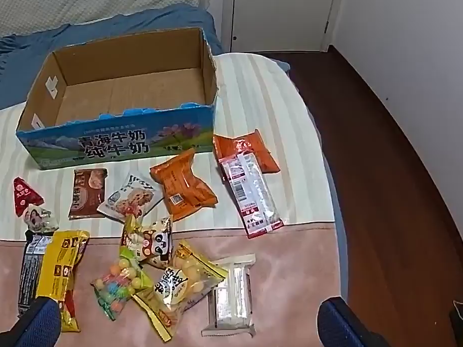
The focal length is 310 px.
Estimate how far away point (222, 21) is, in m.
1.77
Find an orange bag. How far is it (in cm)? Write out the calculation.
Position in the image: (186, 192)
Edges: (170, 158), (195, 211)
Size in the image = √((195 − 170)² + (211 − 158)²) = 59 px
Physical size ≈ 9.5 cm
Depth = focal length × physical size / size in the image = 310 × 9.5 / 59 = 49.9 cm
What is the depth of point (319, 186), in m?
0.48
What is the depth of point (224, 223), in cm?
46.9
